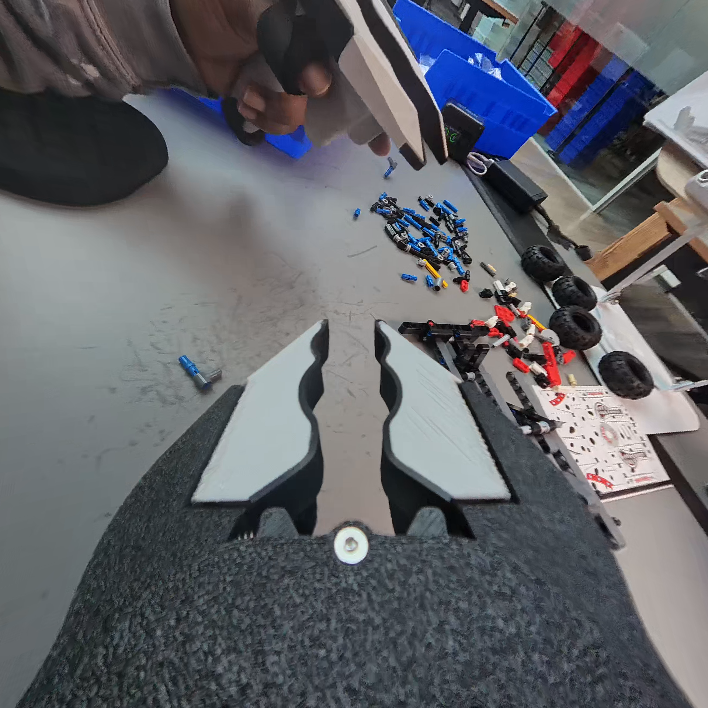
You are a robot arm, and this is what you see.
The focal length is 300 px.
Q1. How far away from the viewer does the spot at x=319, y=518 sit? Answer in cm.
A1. Roughly 16.6 cm

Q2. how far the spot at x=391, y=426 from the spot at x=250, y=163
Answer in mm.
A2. Roughly 324 mm

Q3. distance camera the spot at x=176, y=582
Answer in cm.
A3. Roughly 4.7 cm

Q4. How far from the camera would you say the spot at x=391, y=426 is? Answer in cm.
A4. Roughly 8.0 cm

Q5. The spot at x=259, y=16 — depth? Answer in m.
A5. Roughly 0.159 m

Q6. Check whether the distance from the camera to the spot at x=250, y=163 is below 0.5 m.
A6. Yes

